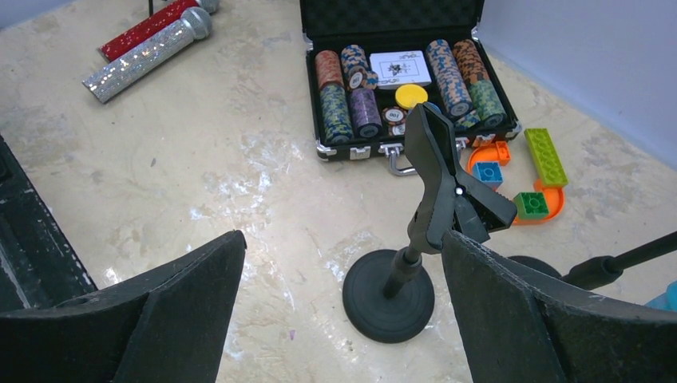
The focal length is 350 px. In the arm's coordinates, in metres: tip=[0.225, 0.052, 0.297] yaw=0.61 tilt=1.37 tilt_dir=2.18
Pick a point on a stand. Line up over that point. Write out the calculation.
Stand: pixel (389, 291)
Going straight down, the gripper lands at: (337, 353)
Offset right in the picture ~ 0.056 m
Offset up in the picture ~ 0.058 m
Picture right, in the arm's axes = (cos(yaw), sin(yaw)) = (cos(0.61), sin(0.61)) = (0.820, 0.573)
Picture up, in the arm's axes = (-sin(yaw), cos(yaw)) = (-0.573, 0.820)
Move = offset right * picture right + offset up * picture up = 0.056 * (0.820, 0.573) + 0.058 * (-0.573, 0.820) = (0.013, 0.080) m
New position = tip + move = (0.225, 0.052) + (0.013, 0.080) = (0.238, 0.132) m
Distance to move = sqrt(0.013**2 + 0.080**2) = 0.081 m
Lined up before the move (within 0.02 m)? 0.081 >= 0.02, so no
